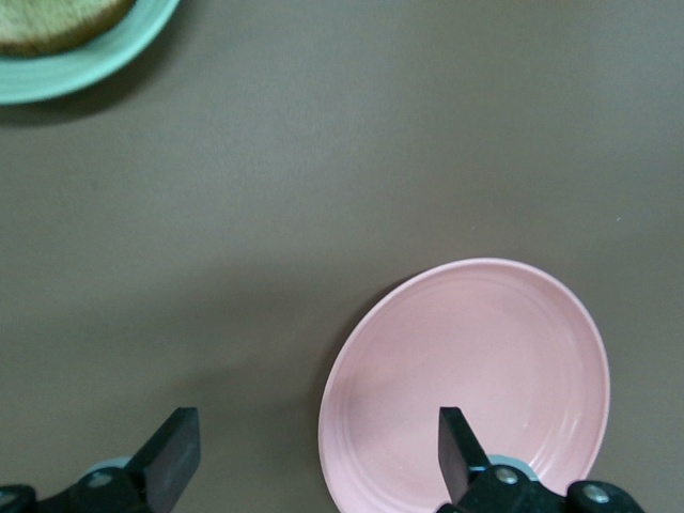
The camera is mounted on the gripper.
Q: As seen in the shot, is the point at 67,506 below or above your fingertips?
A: The point at 67,506 appears below the fingertips in the shot.
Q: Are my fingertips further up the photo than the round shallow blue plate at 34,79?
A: No.
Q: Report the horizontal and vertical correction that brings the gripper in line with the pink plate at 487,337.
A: Aiming the tool tip at the pink plate at 487,337 without moving forward requires 10.6 centimeters right and 0.1 centimeters up.
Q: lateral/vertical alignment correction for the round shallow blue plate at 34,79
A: To point right at the round shallow blue plate at 34,79, I need to shift 13.9 centimeters left and 14.6 centimeters up.
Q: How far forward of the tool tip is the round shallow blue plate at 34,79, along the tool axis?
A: In the gripper's forward direction, the gap from the tips to the round shallow blue plate at 34,79 measures 4.6 centimeters.
